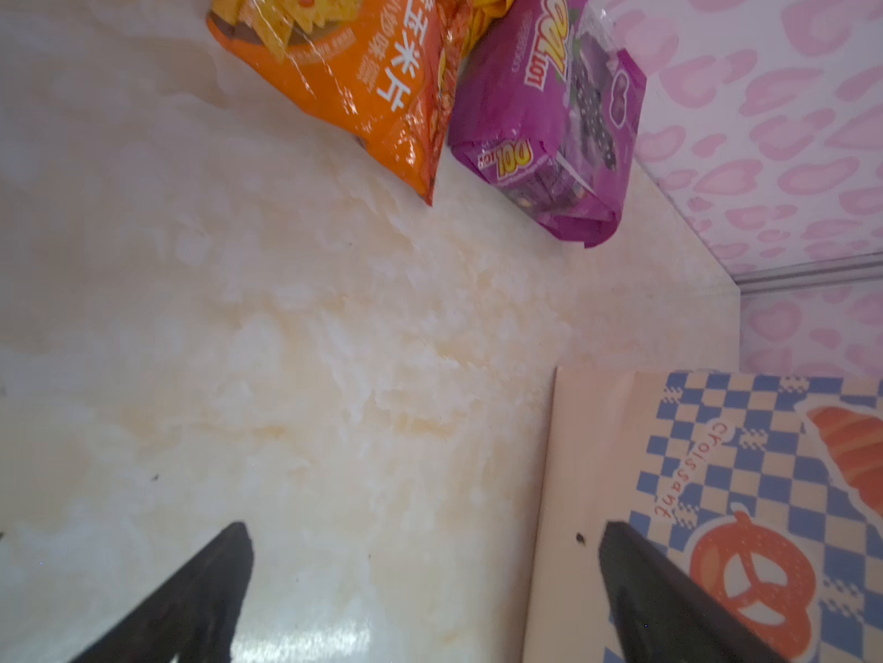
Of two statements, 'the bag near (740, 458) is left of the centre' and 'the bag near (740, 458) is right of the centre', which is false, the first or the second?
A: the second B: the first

B

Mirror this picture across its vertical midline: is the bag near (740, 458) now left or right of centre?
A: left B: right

A

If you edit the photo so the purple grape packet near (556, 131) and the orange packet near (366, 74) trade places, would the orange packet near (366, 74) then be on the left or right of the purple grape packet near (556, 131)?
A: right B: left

A

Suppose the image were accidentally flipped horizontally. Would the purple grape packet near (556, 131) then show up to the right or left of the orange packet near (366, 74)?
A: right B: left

B

